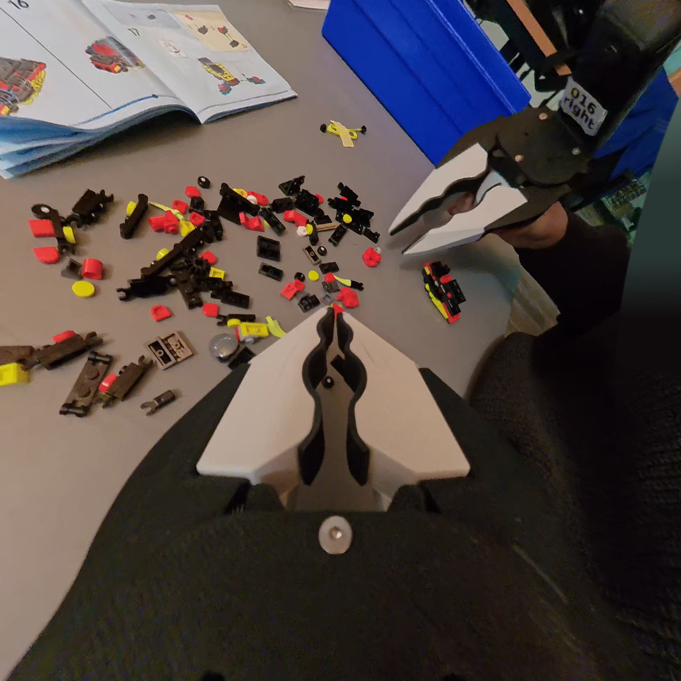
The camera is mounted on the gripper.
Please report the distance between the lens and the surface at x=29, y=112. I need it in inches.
It's roughly 5.8 in from the lens.
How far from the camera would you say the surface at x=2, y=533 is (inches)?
It's roughly 4.0 in from the lens.
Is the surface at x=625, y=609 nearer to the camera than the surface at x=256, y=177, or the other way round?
the surface at x=625, y=609
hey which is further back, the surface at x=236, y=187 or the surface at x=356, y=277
My answer is the surface at x=356, y=277.
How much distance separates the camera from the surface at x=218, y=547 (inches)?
1.9 in from the camera.
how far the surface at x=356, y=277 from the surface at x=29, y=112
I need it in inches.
My estimate is 8.3 in.
